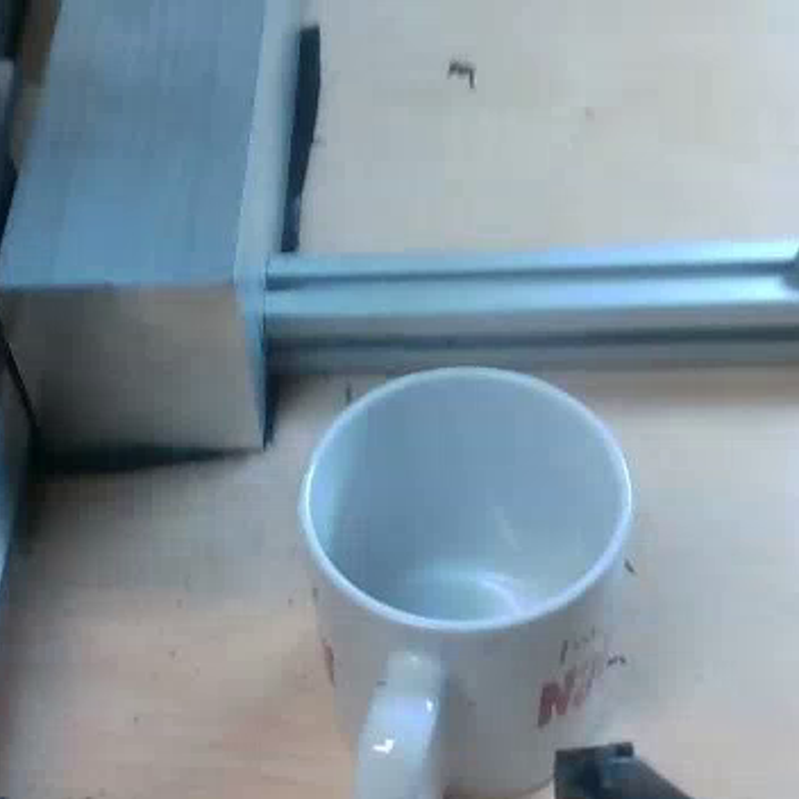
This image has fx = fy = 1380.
Operator: Across, is the white mug located at [473, 566] bigger than 4.4 cm?
Robot: yes
Operator: Estimate the actual length of the white mug located at [473, 566].
Robot: 12.1 cm
Operator: Find the distance between the rail located at [586, 293] and the white mug located at [473, 566].
Robot: 11.4 cm
Operator: Tell me the distance from the viewpoint to the rail located at [586, 293].
Robot: 45.9 cm
